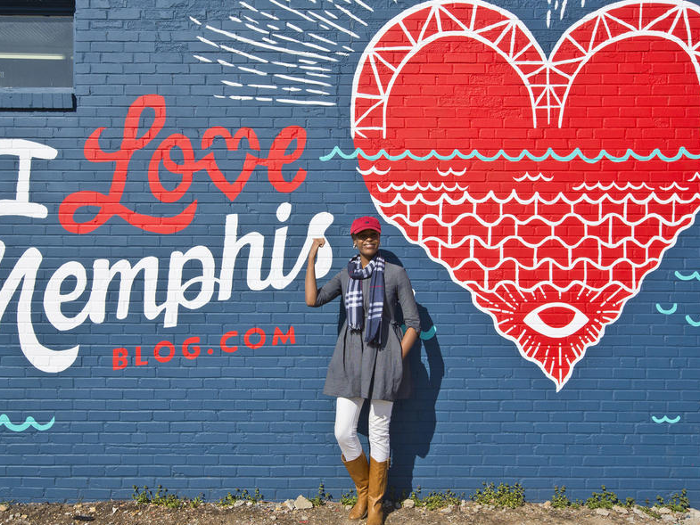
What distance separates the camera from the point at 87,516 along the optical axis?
4527 millimetres

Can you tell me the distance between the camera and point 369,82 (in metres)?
4.89

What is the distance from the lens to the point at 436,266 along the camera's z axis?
16.0 feet

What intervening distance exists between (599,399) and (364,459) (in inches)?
75.4

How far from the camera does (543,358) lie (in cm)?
489

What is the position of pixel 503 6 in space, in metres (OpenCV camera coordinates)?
(1.19, -1.98, 4.94)

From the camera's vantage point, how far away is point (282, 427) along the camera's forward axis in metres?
4.82

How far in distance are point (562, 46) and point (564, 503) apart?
3539mm

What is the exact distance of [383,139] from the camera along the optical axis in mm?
4879

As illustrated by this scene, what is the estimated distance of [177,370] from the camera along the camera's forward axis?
4.80 meters

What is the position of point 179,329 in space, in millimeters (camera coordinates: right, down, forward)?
(-1334, 524, 4817)

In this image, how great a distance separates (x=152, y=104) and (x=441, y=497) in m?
3.80

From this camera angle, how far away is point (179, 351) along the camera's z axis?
15.8 ft

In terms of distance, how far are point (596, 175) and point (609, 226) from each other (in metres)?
0.41

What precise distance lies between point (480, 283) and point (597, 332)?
1000 millimetres

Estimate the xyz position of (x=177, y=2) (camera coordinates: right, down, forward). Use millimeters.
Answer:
(-1341, -2014, 4856)

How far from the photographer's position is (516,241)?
193 inches

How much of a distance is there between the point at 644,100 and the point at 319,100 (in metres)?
2.51
